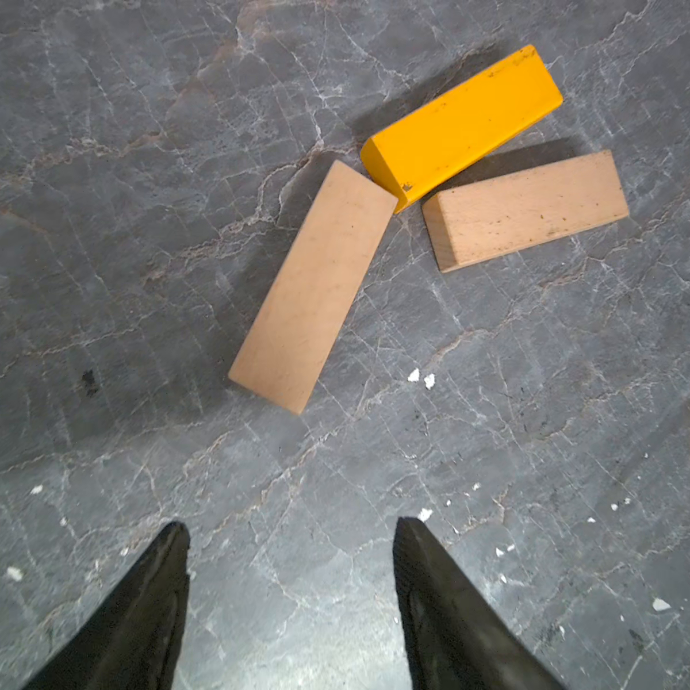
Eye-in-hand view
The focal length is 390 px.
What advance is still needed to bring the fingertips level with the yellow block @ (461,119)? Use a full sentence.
The along-axis distance from the fingertips to the yellow block @ (461,119) works out to 11.7 cm.
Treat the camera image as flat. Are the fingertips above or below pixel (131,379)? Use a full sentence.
The fingertips appear below pixel (131,379) in the camera image.
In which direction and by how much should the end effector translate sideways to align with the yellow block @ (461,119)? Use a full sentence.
I need to move sideways to line up with the yellow block @ (461,119), and the move is 7.0 cm right.
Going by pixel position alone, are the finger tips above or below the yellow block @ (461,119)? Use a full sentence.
The finger tips appear below the yellow block @ (461,119) in the picture.
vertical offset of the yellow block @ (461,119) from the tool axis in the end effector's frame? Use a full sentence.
For the arm to point straight at the yellow block @ (461,119), its up/down shift in gripper coordinates is 8.9 cm up.
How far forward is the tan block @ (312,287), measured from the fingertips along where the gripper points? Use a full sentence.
Counting only the direction the gripper points, the tan block @ (312,287) is ahead of the jaw tips by 7.2 cm.
